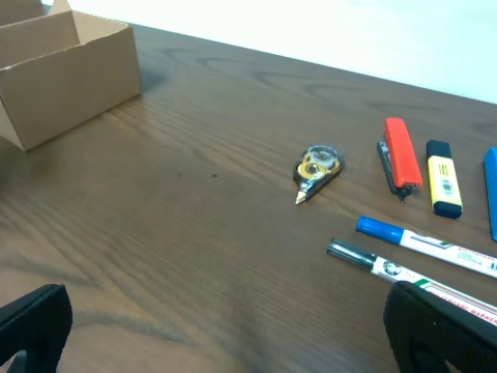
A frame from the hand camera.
**Question:** Turning the photo 90 degrees so its left edge becomes the bottom, would the blue-capped whiteboard marker @ x=494, y=267 be below or above the gripper?
**Answer:** above

**Question:** Which direction in the picture, left or right, would the blue-capped whiteboard marker @ x=494, y=267 travel if it were pushed directly toward the gripper?
**Answer:** left

